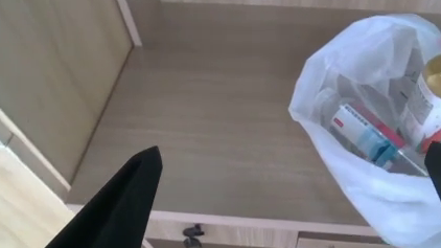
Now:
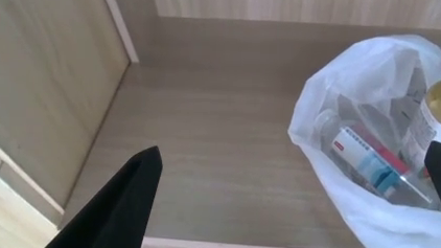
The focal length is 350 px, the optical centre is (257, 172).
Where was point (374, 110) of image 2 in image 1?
[373, 90]
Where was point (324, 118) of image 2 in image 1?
[324, 97]
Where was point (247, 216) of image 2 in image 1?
[249, 190]
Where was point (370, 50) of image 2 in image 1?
[369, 29]
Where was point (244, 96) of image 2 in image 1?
[245, 78]
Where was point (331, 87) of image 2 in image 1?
[331, 67]
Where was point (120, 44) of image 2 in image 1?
[123, 27]
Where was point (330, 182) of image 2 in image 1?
[330, 155]
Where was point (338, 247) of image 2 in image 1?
[337, 219]
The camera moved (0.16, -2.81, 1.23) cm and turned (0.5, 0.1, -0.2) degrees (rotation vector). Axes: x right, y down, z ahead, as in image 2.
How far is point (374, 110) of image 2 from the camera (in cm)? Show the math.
Same point in image 1: (373, 90)
Lens distortion: small
Without the rotation = (373, 90) rotated by (-0.5, -0.1, 0.2) degrees = (372, 94)
Shift in y = 94 - 110 = -16 px
Pixels from centre = 94 - 172 = -78 px
Depth = (focal length · move down - pixels from centre · move ahead) / shift = (350 · (-2.81) - (-78) · 1.23) / (-16) = (-983.5 - (-95.94)) / (-16) = -887.56 / (-16) = 55.5 cm
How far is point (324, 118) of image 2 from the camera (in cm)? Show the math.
Same point in image 1: (324, 97)
Lens distortion: small
Without the rotation = (324, 97) rotated by (-0.5, -0.1, 0.2) degrees = (324, 100)
Shift in y = 100 - 118 = -18 px
Pixels from centre = 100 - 172 = -72 px
Depth = (focal length · move down - pixels from centre · move ahead) / shift = (350 · (-2.81) - (-72) · 1.23) / (-18) = (-983.5 - (-88.56)) / (-18) = -894.94 / (-18) = 49.7 cm
